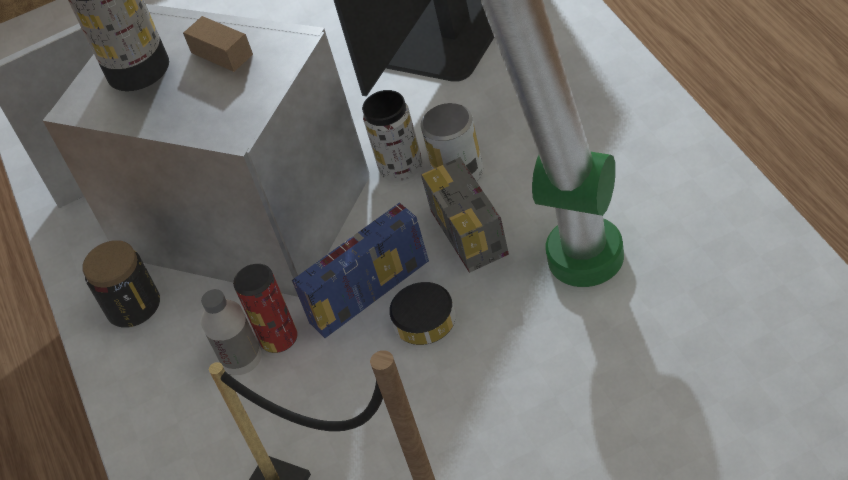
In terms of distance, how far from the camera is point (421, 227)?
1.954 meters

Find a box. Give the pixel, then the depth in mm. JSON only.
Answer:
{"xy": [218, 43], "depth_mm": 1793}

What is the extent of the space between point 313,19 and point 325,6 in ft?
0.116

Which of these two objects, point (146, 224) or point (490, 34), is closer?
point (146, 224)

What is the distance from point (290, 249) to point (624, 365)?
18.54 inches

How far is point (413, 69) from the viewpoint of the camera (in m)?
2.161

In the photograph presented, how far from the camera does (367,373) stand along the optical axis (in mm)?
1804

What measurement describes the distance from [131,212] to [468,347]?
0.511 m

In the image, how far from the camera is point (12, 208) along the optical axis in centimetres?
328.2

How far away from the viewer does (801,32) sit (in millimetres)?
3175

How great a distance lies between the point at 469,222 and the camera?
1837 millimetres

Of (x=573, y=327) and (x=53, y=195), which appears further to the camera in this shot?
(x=53, y=195)

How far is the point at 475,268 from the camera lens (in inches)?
74.06

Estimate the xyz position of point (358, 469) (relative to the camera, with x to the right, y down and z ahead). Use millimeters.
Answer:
(-82, 286, 1710)

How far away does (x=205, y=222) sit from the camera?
6.085ft

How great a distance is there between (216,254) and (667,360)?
2.085ft

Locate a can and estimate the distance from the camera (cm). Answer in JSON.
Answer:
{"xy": [422, 313], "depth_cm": 180.7}

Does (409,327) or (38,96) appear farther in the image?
(38,96)

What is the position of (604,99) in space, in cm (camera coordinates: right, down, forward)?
(27.0, -21.0, 205.3)
